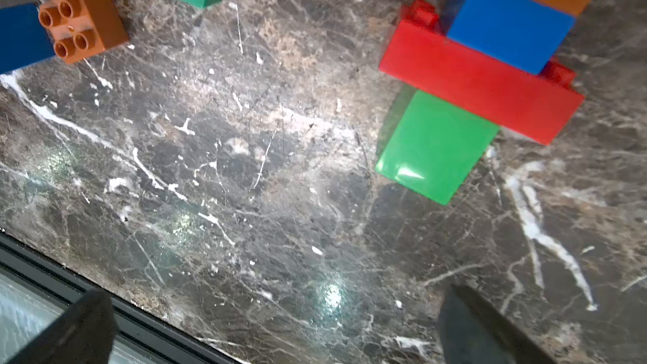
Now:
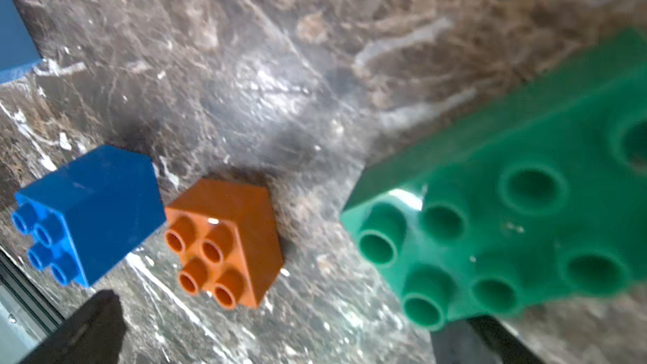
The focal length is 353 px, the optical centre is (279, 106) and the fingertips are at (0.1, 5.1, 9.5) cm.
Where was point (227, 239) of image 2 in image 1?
[75, 3]
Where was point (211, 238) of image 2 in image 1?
[65, 1]
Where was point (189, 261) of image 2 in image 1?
[62, 38]
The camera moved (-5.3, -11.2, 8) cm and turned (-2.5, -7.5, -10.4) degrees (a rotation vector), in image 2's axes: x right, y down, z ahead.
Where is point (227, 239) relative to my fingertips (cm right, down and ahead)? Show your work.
Same point in image 1: (75, 3)
Lens distortion: small
Corrected for the turn = (75, 3) rotated by (2.5, 7.5, 10.4) degrees = (152, -37)
Shift in y = -37 − 239 = -276 px
Pixels from centre = -37 − 106 = -143 px
Depth = (focal length × move down − pixels from centre × move ahead) ÷ shift = (353 × (-11.2) − (-143) × 8) ÷ (-276) = (-3953.6 − (-1144)) ÷ (-276) = -2809.6 ÷ (-276) = 10.2 cm
Right of the camera ≈ -1.5 cm
Down from the camera ≈ 3.6 cm
Offset = (right, down, depth) − fingertips = (-1.5, 3.6, 10.2) − (0.1, 5.1, 9.5) = (-1.6, -1.5, 0.7) cm
Would closing now pinch that exact spot? maybe
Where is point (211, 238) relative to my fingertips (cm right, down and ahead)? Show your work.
Same point in image 1: (65, 1)
Lens distortion: small
Corrected for the turn = (65, 1) rotated by (2.5, 7.5, 10.4) degrees = (143, -40)
Shift in y = -40 − 238 = -278 px
Pixels from centre = -40 − 106 = -146 px
Depth = (focal length × move down − pixels from centre × move ahead) ÷ shift = (353 × (-11.2) − (-146) × 8) ÷ (-278) = (-3953.6 − (-1168)) ÷ (-278) = -2785.6 ÷ (-278) = 10.0 cm
Right of the camera ≈ -1.9 cm
Down from the camera ≈ 3.5 cm
Offset = (right, down, depth) − fingertips = (-1.9, 3.5, 10.0) − (0.1, 5.1, 9.5) = (-2.0, -1.6, 0.5) cm
Would closing now pinch that exact spot? maybe
